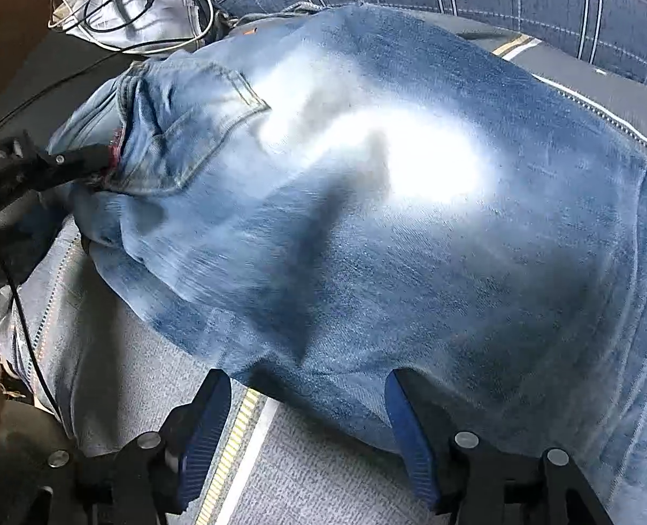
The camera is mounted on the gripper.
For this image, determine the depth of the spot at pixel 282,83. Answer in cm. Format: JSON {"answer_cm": 16.2}
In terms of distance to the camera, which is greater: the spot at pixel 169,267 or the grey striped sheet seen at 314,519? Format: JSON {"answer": "spot at pixel 169,267"}
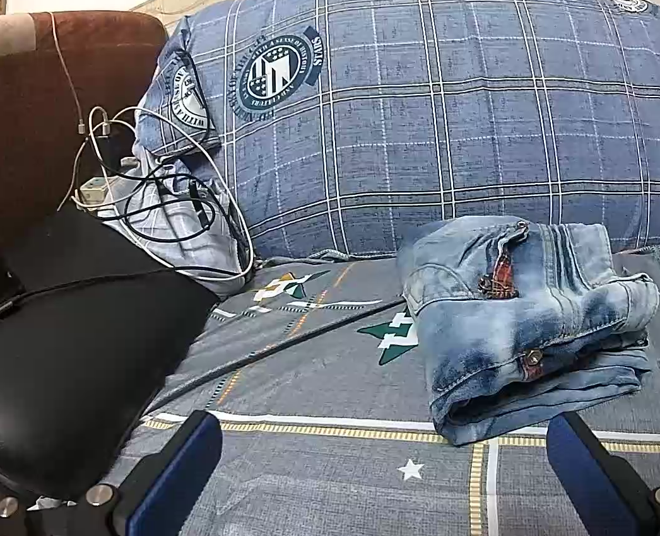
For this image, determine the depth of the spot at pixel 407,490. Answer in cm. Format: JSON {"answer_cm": 21.2}
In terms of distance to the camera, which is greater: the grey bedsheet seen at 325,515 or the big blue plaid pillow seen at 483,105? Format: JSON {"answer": "big blue plaid pillow"}
